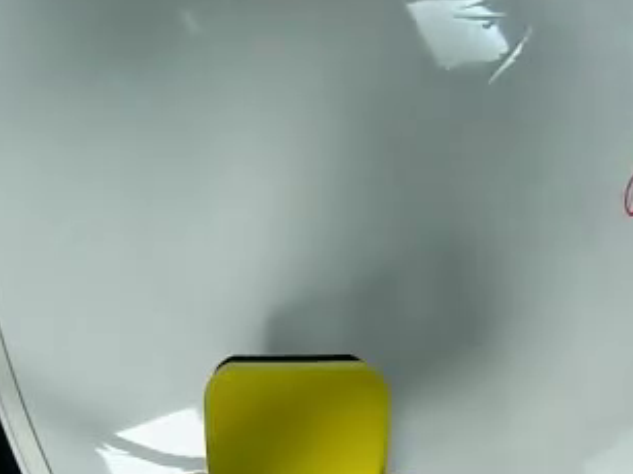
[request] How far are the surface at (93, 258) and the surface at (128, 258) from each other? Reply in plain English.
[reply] About 1.7 cm.
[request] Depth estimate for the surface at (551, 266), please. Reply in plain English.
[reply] It's roughly 18.7 cm from the lens.
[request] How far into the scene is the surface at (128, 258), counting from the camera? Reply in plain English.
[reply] Depth: 17.1 cm.
